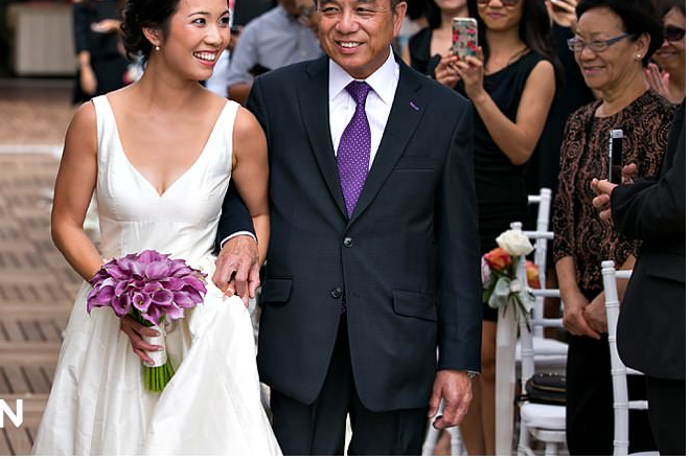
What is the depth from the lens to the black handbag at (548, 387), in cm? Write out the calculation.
Edges: (524, 389), (566, 389)
Real size across the line of sight: about 12.8 cm
Apparent size = 566 - 524 = 42 px
Focal length: about 1420 px
Distance = focal length * real size / apparent size = 1420 * 12.8 / 42 = 432.8 cm
